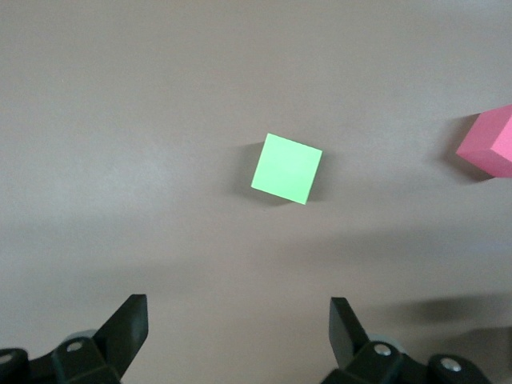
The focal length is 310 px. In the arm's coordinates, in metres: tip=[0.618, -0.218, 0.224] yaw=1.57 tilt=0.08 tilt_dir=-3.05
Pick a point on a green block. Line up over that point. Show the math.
Green block: pixel (286, 167)
Spot straight below the gripper: (252, 243)
Gap right in the image ≈ 0.040 m
Gap up in the image ≈ 0.089 m
Image right, in the arm's axes = (cos(yaw), sin(yaw)) = (cos(1.57), sin(1.57)) = (0.001, 1.000)
Image up, in the arm's axes = (-sin(yaw), cos(yaw)) = (-1.000, 0.001)
Move = gap right * image right + gap up * image up = 0.040 * (0.001, 1.000) + 0.089 * (-1.000, 0.001) = (-0.089, 0.040) m
New position = tip + move = (0.618, -0.218) + (-0.089, 0.040) = (0.529, -0.178) m
Distance to move = sqrt((-0.089)^2 + 0.040^2) = 0.098 m
Already lined up (within 0.02 m)? 0.098 >= 0.02, so no
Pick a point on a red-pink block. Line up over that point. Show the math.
Red-pink block: pixel (486, 147)
Spot straight below the gripper: (252, 243)
Gap right in the image ≈ 0.256 m
Gap up in the image ≈ 0.108 m
Image right, in the arm's axes = (cos(yaw), sin(yaw)) = (cos(1.57), sin(1.57)) = (0.001, 1.000)
Image up, in the arm's axes = (-sin(yaw), cos(yaw)) = (-1.000, 0.001)
Move = gap right * image right + gap up * image up = 0.256 * (0.001, 1.000) + 0.108 * (-1.000, 0.001) = (-0.108, 0.256) m
New position = tip + move = (0.618, -0.218) + (-0.108, 0.256) = (0.510, 0.038) m
Distance to move = sqrt((-0.108)^2 + 0.256^2) = 0.278 m
Already lined up (within 0.02 m)? 0.278 >= 0.02, so no
